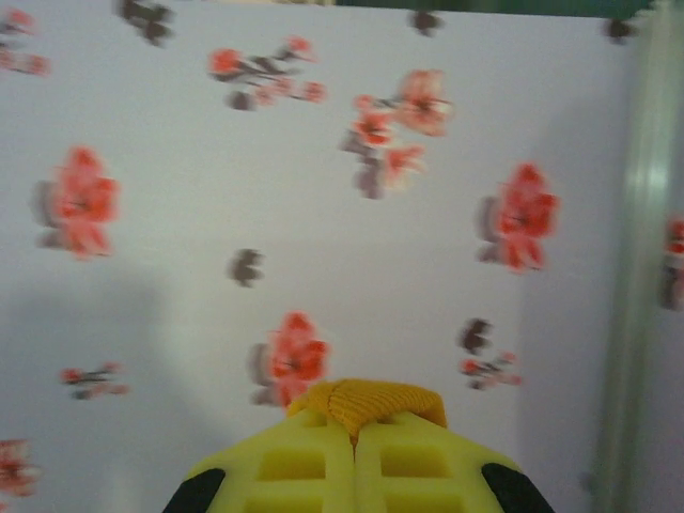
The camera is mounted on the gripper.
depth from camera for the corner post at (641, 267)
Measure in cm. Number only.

43.6

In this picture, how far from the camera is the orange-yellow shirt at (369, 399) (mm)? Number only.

85

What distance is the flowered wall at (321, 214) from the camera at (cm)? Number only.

45.0

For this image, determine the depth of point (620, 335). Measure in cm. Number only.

45.5

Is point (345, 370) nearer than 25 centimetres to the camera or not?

nope

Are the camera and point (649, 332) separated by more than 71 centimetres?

nope

